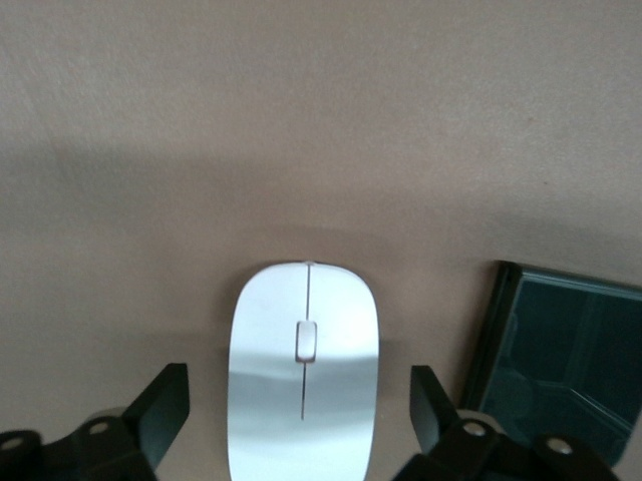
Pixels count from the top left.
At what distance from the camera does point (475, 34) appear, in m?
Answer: Approximately 0.142 m.
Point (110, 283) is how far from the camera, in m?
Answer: Approximately 0.154 m.
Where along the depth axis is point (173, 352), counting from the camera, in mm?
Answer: Approximately 161 mm.
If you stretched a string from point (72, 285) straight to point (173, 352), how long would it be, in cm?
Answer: Approximately 4.8 cm.
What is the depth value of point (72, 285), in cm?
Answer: Approximately 15.3 cm.
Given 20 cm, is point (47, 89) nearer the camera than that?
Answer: Yep.
